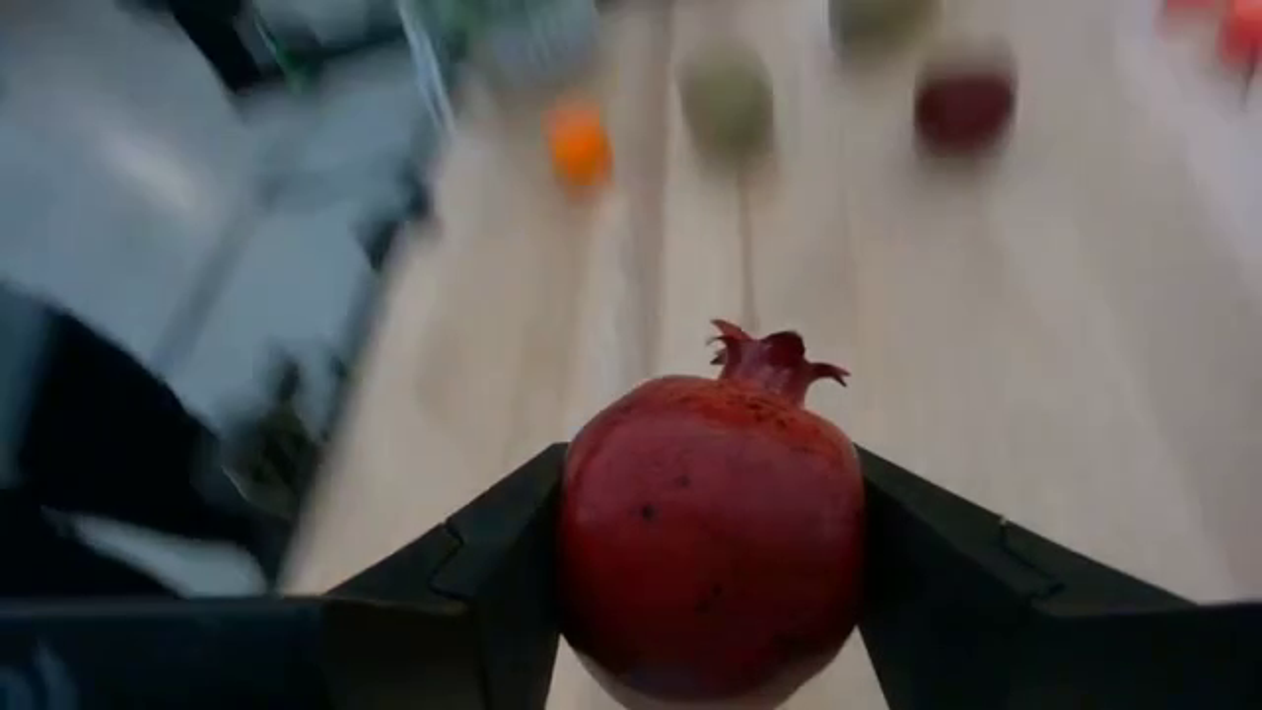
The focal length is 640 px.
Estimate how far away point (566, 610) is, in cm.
8.3
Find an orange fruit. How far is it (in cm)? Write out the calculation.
Location: (580, 148)
Endpoints: (550, 152), (607, 138)
Size in pixels = sqrt((607 - 550)**2 + (152 - 138)**2) = 59 px
True size ~ 3.7 cm
Depth = focal length * true size / size in pixels = 640 * 3.7 / 59 = 40.1 cm
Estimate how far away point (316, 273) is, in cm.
190.4
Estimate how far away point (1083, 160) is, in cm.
29.2
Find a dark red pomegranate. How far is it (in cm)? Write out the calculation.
Location: (712, 541)
Endpoints: (563, 511), (863, 517)
Size in pixels = sqrt((863 - 563)**2 + (517 - 511)**2) = 300 px
True size ~ 3.9 cm
Depth = focal length * true size / size in pixels = 640 * 3.9 / 300 = 8.3 cm
